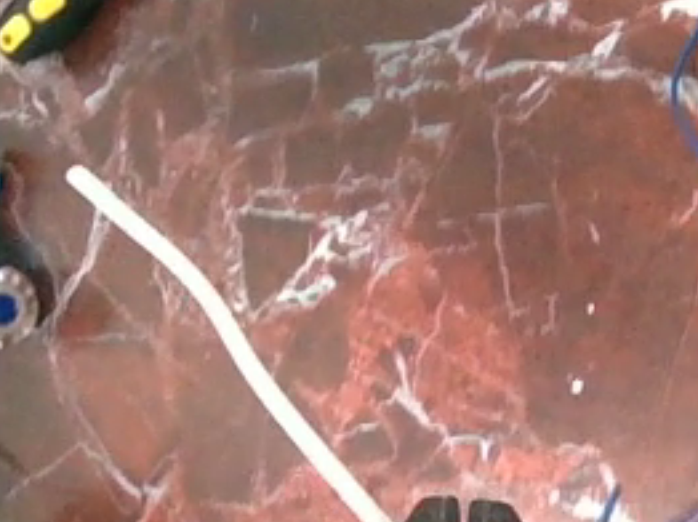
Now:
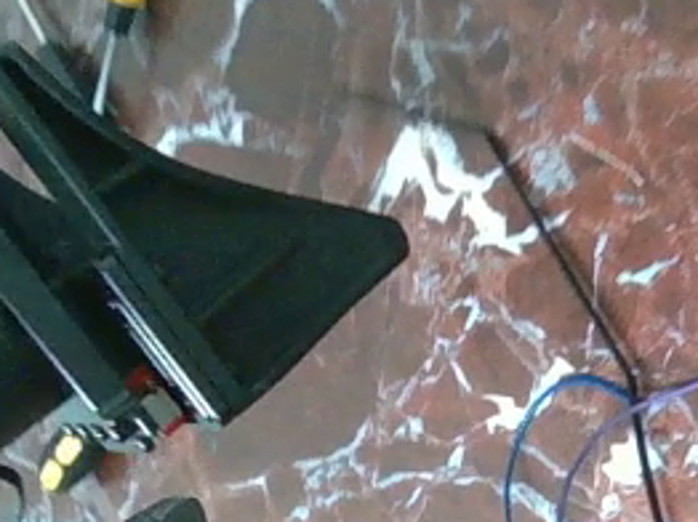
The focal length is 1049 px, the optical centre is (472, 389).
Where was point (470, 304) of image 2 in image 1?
out of view
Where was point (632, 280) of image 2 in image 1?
out of view
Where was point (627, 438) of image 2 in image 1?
out of view
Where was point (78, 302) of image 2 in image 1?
moved
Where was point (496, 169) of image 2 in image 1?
out of view
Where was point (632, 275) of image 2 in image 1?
out of view
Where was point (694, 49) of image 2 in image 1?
out of view
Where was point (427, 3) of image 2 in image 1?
out of view
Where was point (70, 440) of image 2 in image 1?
out of view
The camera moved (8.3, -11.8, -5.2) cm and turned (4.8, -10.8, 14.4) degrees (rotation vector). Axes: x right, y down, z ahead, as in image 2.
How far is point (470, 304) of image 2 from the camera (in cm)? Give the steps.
Match in image 1: out of view, so can't triangulate
Depth by eye ≈ 36.0 cm
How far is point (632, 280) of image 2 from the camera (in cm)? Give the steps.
Match in image 1: out of view, so can't triangulate
Depth by eye ≈ 31.3 cm
